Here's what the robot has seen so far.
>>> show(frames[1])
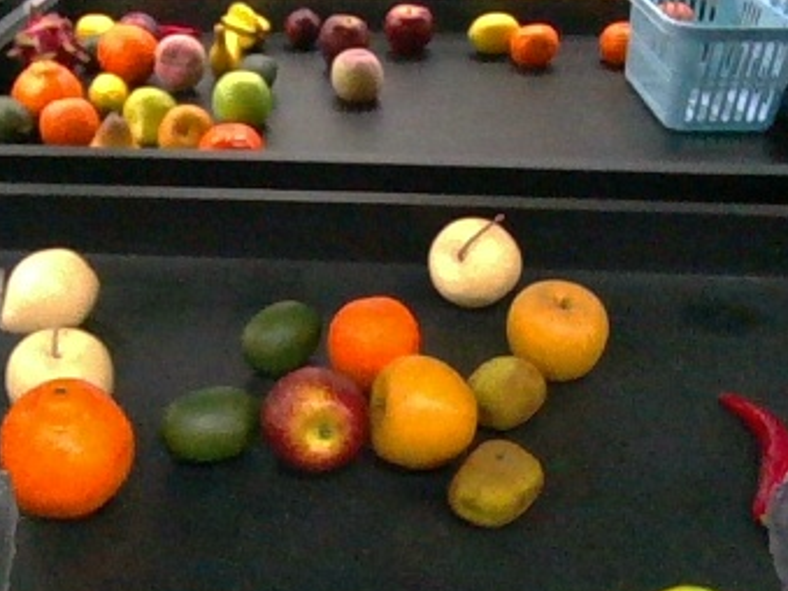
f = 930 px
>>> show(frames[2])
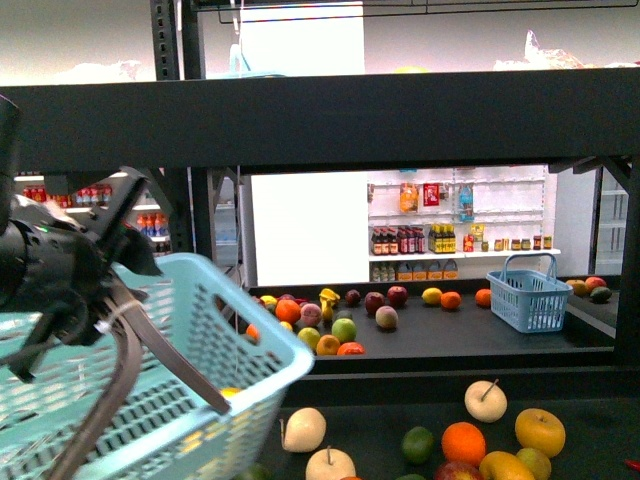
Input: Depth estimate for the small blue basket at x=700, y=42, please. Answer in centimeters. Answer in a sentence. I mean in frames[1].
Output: From where the picture was taken, the small blue basket at x=700, y=42 is about 136.0 cm away.
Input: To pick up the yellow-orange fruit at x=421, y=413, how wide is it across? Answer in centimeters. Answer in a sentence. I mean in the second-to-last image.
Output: The span of the yellow-orange fruit at x=421, y=413 from edge to edge is 8.3 cm.
